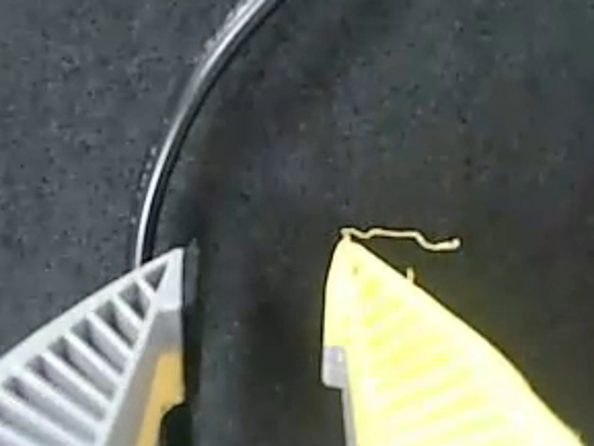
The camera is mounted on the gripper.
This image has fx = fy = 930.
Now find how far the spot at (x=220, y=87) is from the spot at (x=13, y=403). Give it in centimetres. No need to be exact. 5 centimetres
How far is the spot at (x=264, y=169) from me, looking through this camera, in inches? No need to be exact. 5 inches
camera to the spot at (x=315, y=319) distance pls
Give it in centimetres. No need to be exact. 13 centimetres
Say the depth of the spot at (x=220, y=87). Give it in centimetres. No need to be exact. 13 centimetres
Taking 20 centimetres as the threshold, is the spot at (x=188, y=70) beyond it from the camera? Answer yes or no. no
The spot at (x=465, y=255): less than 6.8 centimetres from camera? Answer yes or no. no
